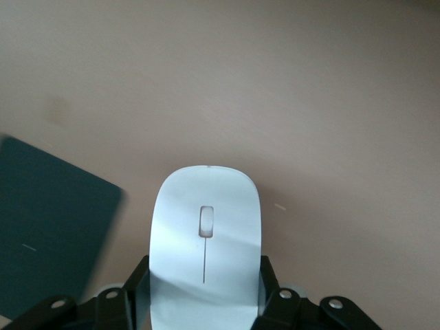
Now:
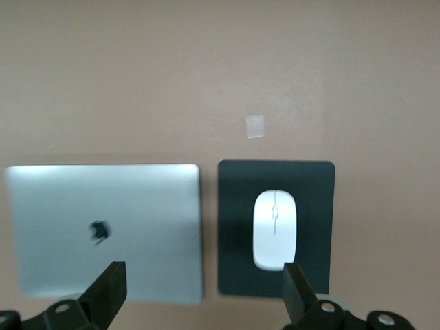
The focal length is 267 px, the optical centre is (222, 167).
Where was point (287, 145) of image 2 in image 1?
[82, 148]
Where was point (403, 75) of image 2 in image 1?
[237, 124]
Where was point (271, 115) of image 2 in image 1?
[76, 105]
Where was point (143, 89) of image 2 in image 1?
out of view
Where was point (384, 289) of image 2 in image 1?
out of view
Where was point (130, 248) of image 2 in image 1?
out of view
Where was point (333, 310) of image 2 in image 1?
on the gripper
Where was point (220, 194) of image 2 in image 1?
out of view
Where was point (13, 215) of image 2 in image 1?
out of view
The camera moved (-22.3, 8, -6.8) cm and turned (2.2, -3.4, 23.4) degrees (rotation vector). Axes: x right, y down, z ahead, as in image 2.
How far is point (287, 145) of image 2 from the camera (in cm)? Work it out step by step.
Same point in image 1: (82, 148)
Lens distortion: small
With the camera's turn undone = (82, 148) rotated by (-2.2, 3.4, -23.4) degrees = (107, 211)
Shift in x = 107 - 287 = -180 px
Pixels from centre = 107 - 222 = -115 px
Depth = (focal length × move right - pixels from centre × move ahead) / shift = (267 × (-22.3) - (-115) × (-6.8)) / (-180) = (-5954.1 - 782) / (-180) = -6736.1 / (-180) = 37.4 cm
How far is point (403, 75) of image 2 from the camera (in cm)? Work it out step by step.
Same point in image 1: (237, 124)
Lens distortion: small
With the camera's turn undone = (237, 124) rotated by (-2.2, 3.4, -23.4) degrees = (236, 128)
Shift in x = 236 - 403 = -167 px
Pixels from centre = 236 - 222 = 14 px
Depth = (focal length × move right - pixels from centre × move ahead) / shift = (267 × (-22.3) - 14 × (-6.8)) / (-167) = (-5954.1 - (-95.2)) / (-167) = -5858.9 / (-167) = 35.1 cm
